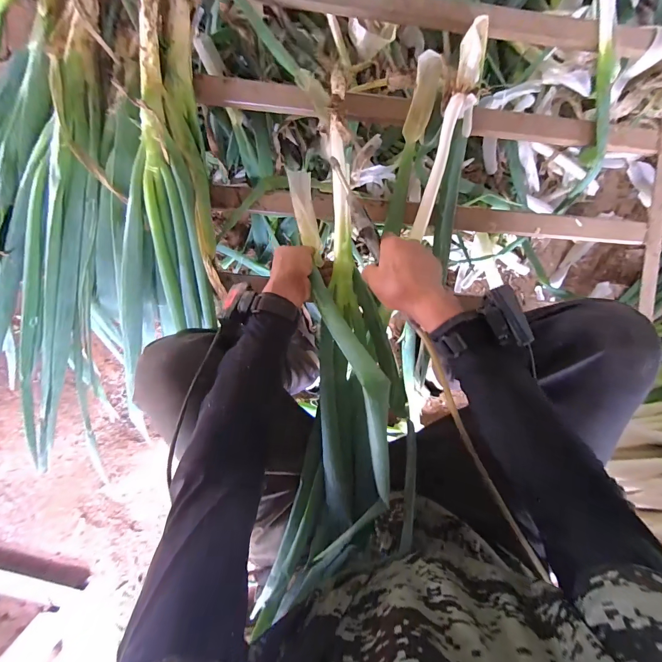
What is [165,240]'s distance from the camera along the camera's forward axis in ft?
1.760

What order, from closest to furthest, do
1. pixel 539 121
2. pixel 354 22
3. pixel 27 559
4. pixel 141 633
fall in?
pixel 141 633 < pixel 539 121 < pixel 354 22 < pixel 27 559

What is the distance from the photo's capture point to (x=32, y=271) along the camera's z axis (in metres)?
0.525

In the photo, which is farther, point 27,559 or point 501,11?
point 27,559

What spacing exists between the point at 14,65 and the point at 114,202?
1.013 feet

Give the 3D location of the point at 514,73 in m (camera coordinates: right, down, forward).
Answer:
(0.436, -0.611, 0.791)

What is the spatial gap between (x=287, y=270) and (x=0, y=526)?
3.538 feet

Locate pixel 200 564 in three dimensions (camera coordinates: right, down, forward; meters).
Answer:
(-0.097, 0.173, 0.247)

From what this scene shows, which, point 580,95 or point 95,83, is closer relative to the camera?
point 95,83

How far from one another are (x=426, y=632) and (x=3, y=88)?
3.037 feet

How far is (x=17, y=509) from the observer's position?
0.875m

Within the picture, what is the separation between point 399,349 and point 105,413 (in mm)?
789

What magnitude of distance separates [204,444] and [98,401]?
70.4 cm

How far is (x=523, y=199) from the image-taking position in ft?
2.730

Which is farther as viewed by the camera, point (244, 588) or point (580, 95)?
point (580, 95)

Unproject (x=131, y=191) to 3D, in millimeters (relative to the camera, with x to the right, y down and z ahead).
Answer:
(-310, -217, 518)

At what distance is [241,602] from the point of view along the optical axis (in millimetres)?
250

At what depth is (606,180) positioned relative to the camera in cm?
91.1

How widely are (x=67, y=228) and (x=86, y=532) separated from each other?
2.697 ft

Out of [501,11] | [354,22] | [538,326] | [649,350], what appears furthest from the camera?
[354,22]

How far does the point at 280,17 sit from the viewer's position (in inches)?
29.72

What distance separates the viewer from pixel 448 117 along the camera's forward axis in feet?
1.872

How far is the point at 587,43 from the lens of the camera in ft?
2.032
